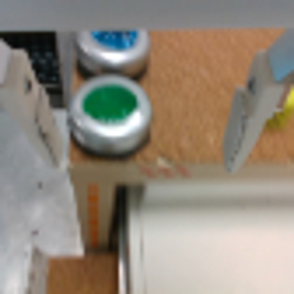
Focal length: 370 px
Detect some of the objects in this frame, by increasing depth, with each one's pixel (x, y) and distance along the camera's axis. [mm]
1. silver tin with green top: [110, 113]; 289 mm
2. silver tin with blue top: [127, 54]; 326 mm
3. black keyboard: [40, 47]; 1951 mm

